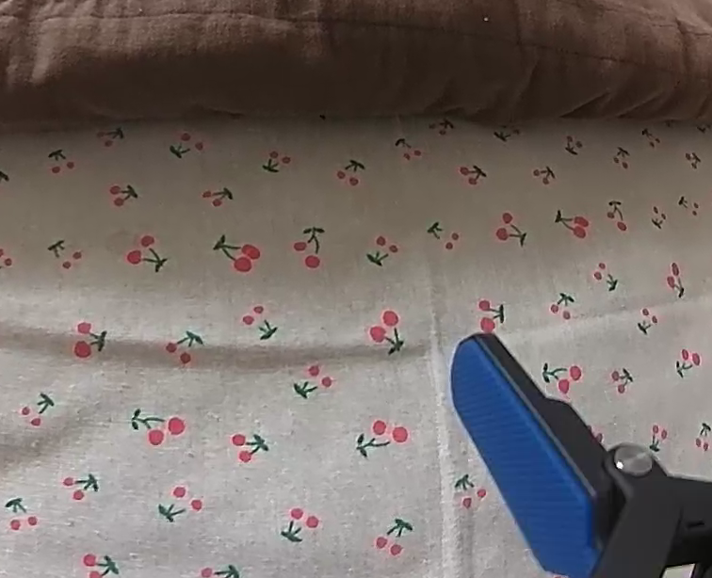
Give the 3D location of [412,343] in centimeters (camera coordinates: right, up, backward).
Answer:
(2.2, -2.1, -22.5)

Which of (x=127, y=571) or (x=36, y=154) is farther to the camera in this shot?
(x=36, y=154)

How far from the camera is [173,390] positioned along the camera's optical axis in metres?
0.20

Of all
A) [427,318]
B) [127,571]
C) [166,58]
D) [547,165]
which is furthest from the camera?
[547,165]

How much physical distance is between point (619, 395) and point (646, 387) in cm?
1.7

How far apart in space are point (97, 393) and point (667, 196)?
29.3 centimetres

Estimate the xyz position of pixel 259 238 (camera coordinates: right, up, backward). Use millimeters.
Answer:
(-39, 20, -230)

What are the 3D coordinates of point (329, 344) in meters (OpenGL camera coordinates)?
(-0.010, -0.021, -0.219)

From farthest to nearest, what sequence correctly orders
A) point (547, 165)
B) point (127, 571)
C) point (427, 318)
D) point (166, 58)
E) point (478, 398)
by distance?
point (547, 165) → point (427, 318) → point (166, 58) → point (127, 571) → point (478, 398)

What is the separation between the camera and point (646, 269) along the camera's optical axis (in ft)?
0.86

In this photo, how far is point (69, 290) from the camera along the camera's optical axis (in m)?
0.20

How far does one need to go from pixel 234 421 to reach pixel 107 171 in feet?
0.39

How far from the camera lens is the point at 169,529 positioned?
0.589 ft

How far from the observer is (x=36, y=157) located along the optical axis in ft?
0.73

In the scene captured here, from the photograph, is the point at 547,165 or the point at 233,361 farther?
the point at 547,165

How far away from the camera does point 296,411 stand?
20.6 cm

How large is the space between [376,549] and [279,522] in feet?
0.12

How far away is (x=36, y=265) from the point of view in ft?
0.67

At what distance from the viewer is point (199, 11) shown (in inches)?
8.05

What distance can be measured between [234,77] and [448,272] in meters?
0.12

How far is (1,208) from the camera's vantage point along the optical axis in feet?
0.69

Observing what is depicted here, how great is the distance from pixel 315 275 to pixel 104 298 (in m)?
0.08

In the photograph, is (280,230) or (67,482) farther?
(280,230)
